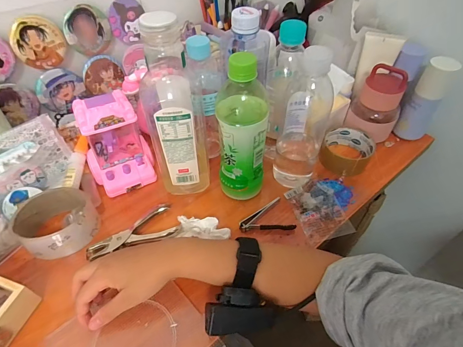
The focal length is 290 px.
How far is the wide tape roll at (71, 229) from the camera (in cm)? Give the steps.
Edges: (11, 223), (99, 223)
Actual span parallel to the image plane ≈ 11.9 cm
Apparent span = 99 − 11 = 88 px
Depth = focal length × actual span / apparent span = 290 × 11.9 / 88 = 39.2 cm
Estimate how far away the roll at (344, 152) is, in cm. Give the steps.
Edges: (319, 150), (375, 150)
Actual span parallel to the image plane ≈ 9.3 cm
Apparent span = 375 − 319 = 56 px
Depth = focal length × actual span / apparent span = 290 × 9.3 / 56 = 48.2 cm
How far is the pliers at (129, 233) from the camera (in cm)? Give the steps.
Edges: (85, 254), (178, 227)
Actual span parallel to the image plane ≈ 13.6 cm
Apparent span = √((178 − 85)² + (254 − 227)²) = 97 px
Depth = focal length × actual span / apparent span = 290 × 13.6 / 97 = 40.7 cm
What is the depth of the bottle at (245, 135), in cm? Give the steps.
Edges: (241, 51), (241, 200)
Actual span parallel to the image plane ≈ 19.9 cm
Apparent span = 200 − 51 = 149 px
Depth = focal length × actual span / apparent span = 290 × 19.9 / 149 = 38.7 cm
